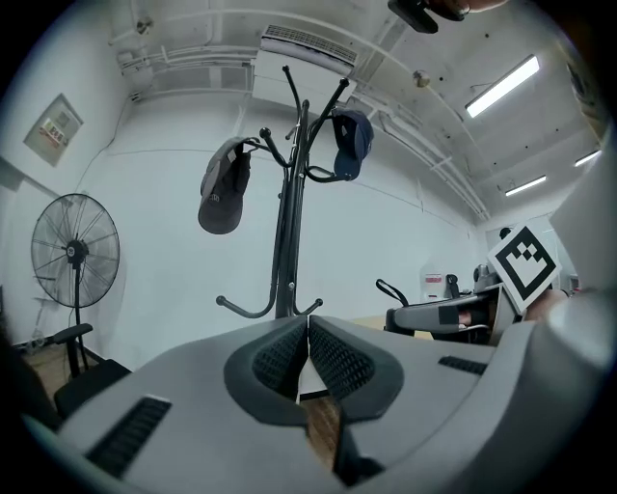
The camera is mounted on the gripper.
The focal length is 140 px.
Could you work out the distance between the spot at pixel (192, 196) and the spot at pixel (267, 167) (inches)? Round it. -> Approx. 28 in.
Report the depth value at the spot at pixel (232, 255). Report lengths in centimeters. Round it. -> Approx. 104 cm.
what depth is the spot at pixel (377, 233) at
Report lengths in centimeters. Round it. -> Approx. 151 cm.
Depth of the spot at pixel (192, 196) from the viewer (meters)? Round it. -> Approx. 1.01 m.
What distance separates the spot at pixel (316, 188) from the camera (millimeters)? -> Approx. 1385 mm.
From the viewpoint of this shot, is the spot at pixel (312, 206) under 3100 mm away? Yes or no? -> Yes.
